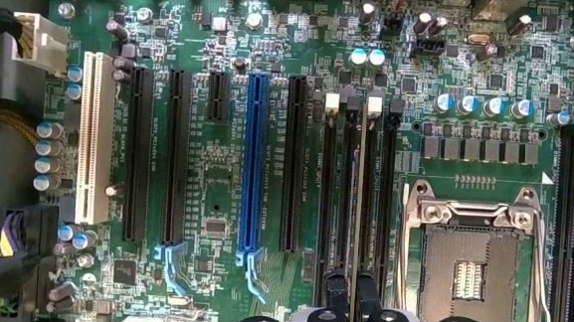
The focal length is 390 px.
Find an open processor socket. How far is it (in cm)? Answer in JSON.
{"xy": [476, 275], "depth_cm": 20.5}
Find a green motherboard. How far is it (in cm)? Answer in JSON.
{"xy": [209, 191], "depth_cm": 20.7}
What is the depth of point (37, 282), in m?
0.19
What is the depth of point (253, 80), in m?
0.20
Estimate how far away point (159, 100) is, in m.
0.21
